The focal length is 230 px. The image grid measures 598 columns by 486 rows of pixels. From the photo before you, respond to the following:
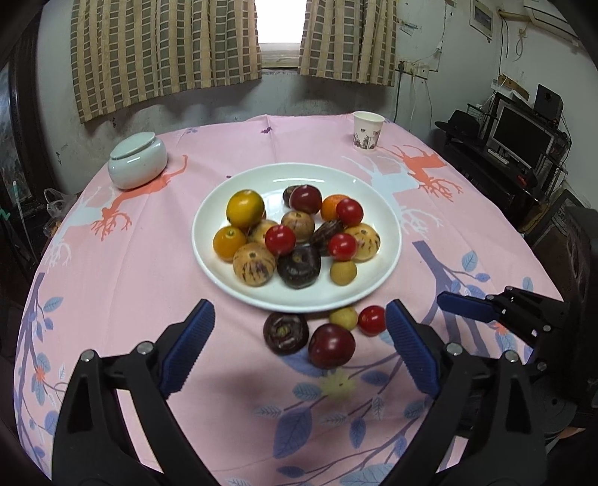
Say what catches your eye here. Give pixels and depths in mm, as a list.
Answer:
- plate (239, 291): 204 mm

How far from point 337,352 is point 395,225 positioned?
0.574 feet

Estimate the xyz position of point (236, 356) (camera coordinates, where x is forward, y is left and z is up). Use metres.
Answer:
(0.187, 0.058, -0.110)

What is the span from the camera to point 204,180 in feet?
1.247

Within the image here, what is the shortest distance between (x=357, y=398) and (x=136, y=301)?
25.4cm

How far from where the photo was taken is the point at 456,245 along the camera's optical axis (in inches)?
11.43

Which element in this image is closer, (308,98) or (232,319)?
(232,319)

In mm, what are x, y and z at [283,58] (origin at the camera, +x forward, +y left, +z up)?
(807, 71, 809)

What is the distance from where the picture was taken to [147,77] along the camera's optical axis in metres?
0.660

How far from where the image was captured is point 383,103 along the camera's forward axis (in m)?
1.030

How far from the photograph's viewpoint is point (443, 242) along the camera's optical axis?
11.58 inches

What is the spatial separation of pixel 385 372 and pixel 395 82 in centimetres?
130.0

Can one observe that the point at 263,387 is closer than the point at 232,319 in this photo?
Yes

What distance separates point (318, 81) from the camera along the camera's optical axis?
911 millimetres

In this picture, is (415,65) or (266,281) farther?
(415,65)

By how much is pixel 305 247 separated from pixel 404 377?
0.170m

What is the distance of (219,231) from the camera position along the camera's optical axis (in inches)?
9.28

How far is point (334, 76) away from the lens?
79.7cm
